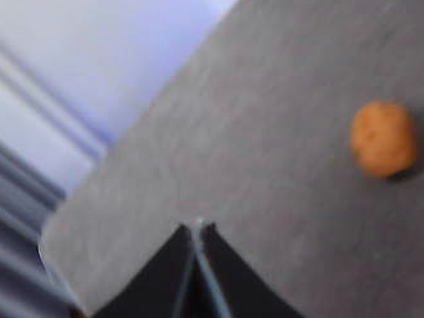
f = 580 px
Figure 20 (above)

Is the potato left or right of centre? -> right
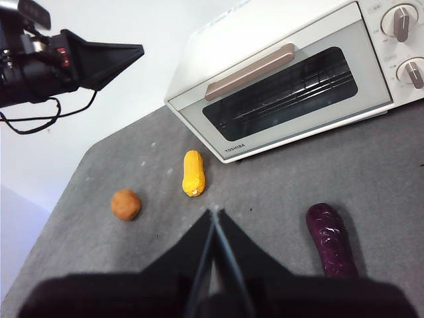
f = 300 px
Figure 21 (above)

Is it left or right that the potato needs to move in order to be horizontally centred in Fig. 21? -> right
